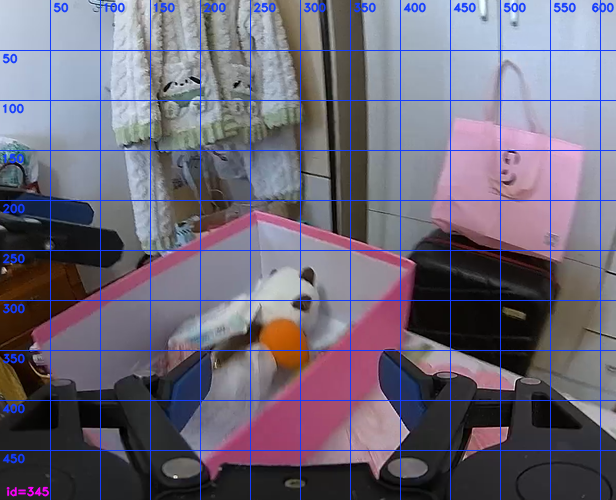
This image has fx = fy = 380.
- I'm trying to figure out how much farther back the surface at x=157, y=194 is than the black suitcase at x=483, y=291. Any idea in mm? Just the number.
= 259
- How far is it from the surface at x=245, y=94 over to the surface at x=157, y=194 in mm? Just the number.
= 382
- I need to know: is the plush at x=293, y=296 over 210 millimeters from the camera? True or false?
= True
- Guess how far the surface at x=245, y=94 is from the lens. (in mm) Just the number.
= 1037
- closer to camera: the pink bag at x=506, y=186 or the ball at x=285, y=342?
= ball
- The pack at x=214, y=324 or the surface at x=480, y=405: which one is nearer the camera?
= surface at x=480, y=405
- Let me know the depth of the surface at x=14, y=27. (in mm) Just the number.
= 901
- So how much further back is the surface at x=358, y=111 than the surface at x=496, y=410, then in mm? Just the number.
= 1118
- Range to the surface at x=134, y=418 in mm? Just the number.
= 67
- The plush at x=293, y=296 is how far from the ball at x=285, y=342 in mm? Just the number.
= 54
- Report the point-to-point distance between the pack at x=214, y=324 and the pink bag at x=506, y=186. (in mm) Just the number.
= 673
